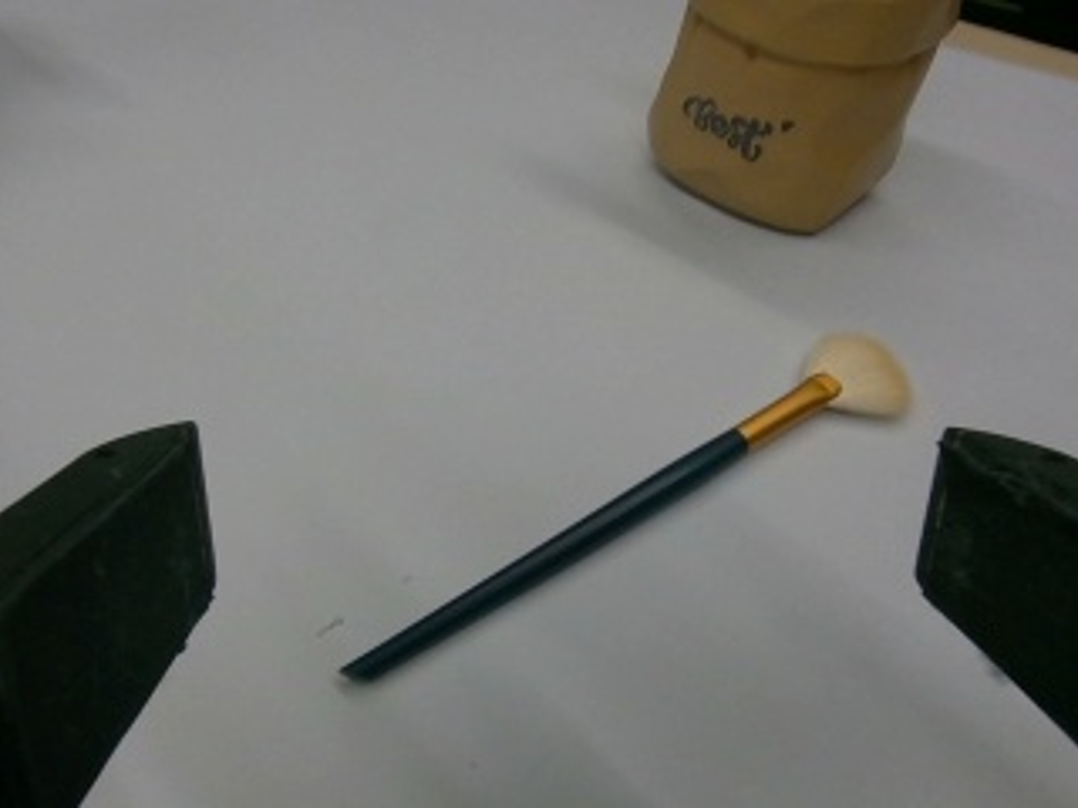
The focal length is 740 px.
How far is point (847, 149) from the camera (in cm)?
22.3
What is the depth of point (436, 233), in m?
0.254
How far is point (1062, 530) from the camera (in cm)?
7.0
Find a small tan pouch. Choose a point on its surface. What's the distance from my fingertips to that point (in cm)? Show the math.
Where the fingertips would meet: at (558, 445), depth ≈ 11.2 cm
Small tan pouch: at (793, 106), depth ≈ 21.7 cm
Forward = object depth - fingertip depth = 21.7 - 11.2 = 10.5 cm
Right of the fingertips ≈ 7.8 cm
Down from the fingertips ≈ -9.5 cm
Straight-line distance = √(forward² + right² + down²) = √(10.5² + 7.8² + (-9.5)²) = 16.2 cm
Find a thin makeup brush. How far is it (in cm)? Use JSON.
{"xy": [604, 523], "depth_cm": 16.9}
